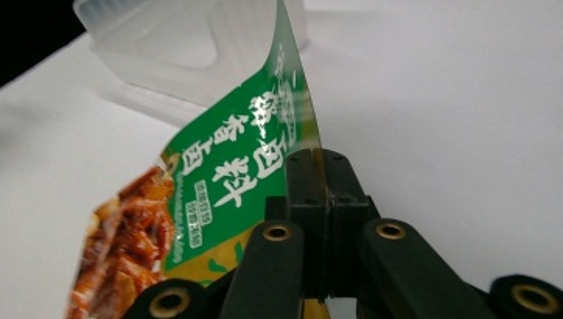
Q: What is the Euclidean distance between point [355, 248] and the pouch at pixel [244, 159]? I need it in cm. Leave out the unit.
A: 10.5
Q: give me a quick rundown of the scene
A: A black gripper is pinching a food packet with Chinese writing and a picture of cooked food on it. Behind it, a translucent plastic container sits on a whitish surface. The top-left corner is dark.
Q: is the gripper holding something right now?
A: Yes, it is.
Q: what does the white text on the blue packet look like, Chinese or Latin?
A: Mostly Chinese, but the packet is green.
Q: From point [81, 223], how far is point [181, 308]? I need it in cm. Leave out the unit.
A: 25.8
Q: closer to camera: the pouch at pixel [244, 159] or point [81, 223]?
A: pouch at pixel [244, 159]
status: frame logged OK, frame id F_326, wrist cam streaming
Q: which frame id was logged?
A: The logged frame id is F_326.
